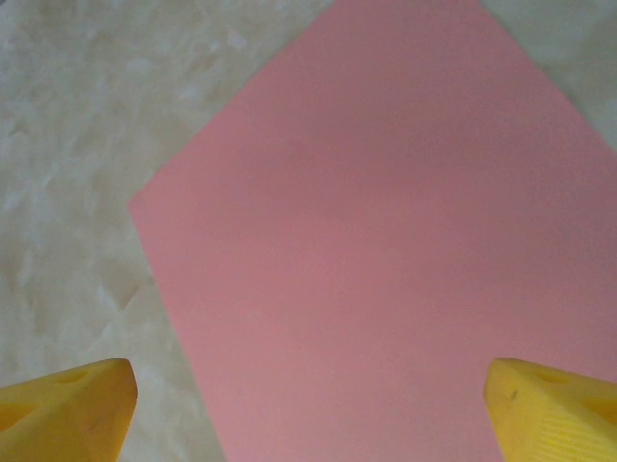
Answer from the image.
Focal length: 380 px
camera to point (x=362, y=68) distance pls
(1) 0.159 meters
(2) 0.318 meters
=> (1)
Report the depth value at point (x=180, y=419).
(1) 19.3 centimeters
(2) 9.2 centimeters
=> (1)
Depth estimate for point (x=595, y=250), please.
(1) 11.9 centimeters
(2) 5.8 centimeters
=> (1)
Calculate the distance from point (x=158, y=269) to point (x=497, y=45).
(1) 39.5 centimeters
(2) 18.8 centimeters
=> (2)
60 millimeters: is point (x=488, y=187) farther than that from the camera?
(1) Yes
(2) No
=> (1)
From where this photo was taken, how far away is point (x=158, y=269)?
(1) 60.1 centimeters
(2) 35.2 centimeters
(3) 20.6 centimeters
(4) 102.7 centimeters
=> (3)
